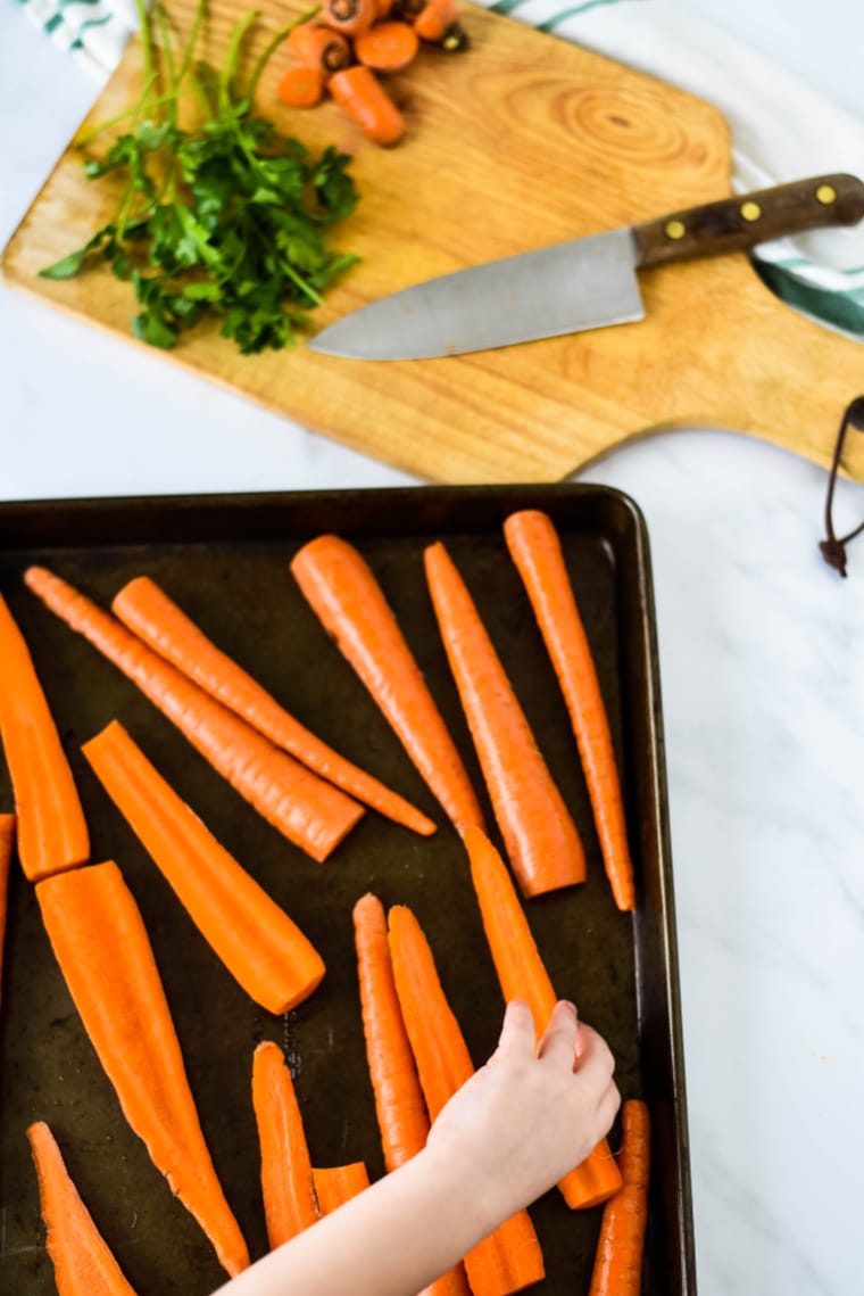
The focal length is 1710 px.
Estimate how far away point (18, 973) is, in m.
0.769
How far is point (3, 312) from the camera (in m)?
0.933
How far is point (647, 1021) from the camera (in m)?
0.759
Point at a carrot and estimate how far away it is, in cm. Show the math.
Location: (138, 1034)
Edge pixels: (72, 871), (231, 1271)
Apparent size = sqrt((231 - 72)^2 + (1271 - 871)^2) = 430 px
Actual size: about 19.0 cm
Distance = focal length * actual size / apparent size = 1710 * 19.0 / 430 = 75.6 cm
